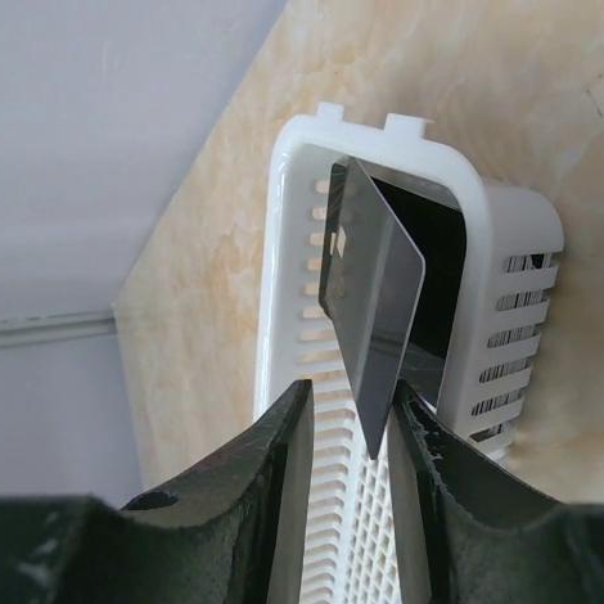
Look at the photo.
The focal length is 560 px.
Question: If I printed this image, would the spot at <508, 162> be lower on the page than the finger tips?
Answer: No.

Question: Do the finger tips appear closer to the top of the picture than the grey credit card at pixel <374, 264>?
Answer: No.

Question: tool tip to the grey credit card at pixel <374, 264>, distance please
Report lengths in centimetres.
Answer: 3.4 centimetres, roughly.

